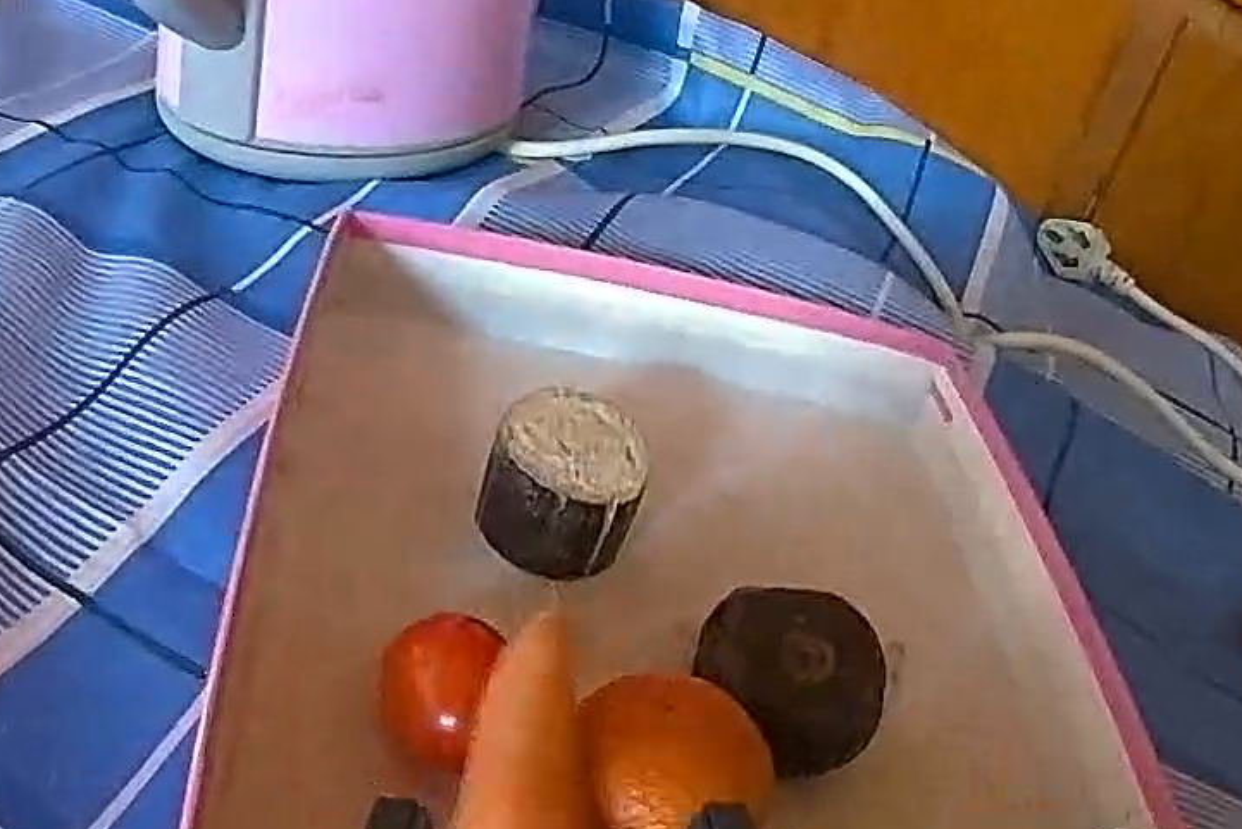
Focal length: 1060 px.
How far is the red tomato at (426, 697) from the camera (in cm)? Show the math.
True size ≈ 2.7 cm
Edge pixels: (406, 757), (456, 612)
Size in the image = sqrt((456 - 406)^2 + (757 - 612)^2) = 153 px
Distance = focal length * true size / size in the image = 1060 * 2.7 / 153 = 18.7 cm
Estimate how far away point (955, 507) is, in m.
0.284
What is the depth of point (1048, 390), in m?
0.334
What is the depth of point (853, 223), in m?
0.422
